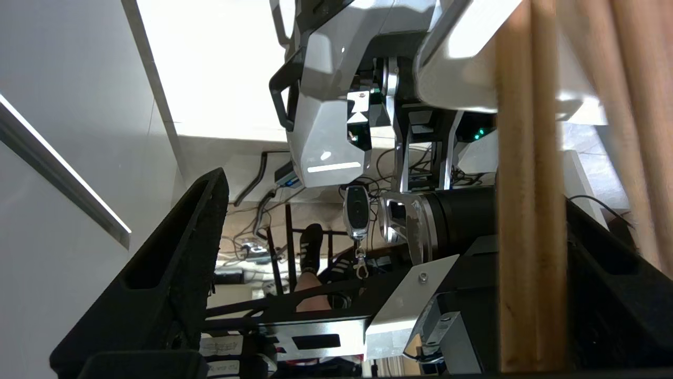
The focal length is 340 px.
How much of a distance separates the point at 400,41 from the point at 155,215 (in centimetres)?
71.0

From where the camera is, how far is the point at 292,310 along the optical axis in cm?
38.1

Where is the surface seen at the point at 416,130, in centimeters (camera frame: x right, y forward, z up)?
(17.3, 73.3, 13.6)

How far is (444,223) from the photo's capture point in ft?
1.437

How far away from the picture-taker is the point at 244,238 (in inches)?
76.64

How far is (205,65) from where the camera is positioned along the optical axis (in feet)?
2.660

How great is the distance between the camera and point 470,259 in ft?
1.250

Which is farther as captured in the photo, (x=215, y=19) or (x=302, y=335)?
(x=215, y=19)

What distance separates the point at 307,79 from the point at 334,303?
372 millimetres

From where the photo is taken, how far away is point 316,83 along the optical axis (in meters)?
0.576

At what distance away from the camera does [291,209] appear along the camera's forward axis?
166.6 centimetres

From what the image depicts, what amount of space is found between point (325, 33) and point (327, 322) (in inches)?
15.24

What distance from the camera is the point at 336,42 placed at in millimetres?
497

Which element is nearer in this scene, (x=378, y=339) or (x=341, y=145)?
(x=378, y=339)

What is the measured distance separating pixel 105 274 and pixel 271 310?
34.9cm

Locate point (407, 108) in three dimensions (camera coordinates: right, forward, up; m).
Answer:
(0.146, 0.698, 0.174)

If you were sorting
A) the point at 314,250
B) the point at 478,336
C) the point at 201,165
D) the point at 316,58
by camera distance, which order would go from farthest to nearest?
the point at 314,250 → the point at 201,165 → the point at 316,58 → the point at 478,336
